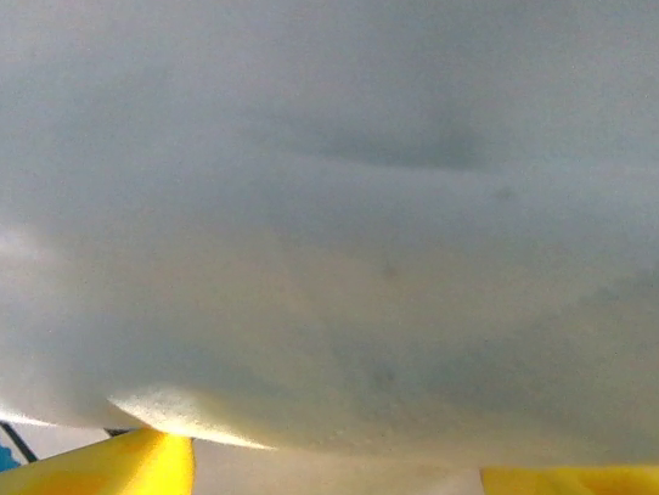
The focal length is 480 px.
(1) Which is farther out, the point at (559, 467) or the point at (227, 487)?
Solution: The point at (227, 487) is further.
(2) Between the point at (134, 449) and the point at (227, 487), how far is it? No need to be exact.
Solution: I get 0.04 m.
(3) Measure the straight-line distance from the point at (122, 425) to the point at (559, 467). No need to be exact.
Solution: Looks like 0.07 m.
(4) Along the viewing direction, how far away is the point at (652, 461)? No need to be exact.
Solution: Maybe 0.07 m.
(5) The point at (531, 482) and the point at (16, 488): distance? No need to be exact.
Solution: Approximately 0.08 m.
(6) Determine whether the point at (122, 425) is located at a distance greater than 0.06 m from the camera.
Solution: yes
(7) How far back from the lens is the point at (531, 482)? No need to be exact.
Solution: 0.07 m.
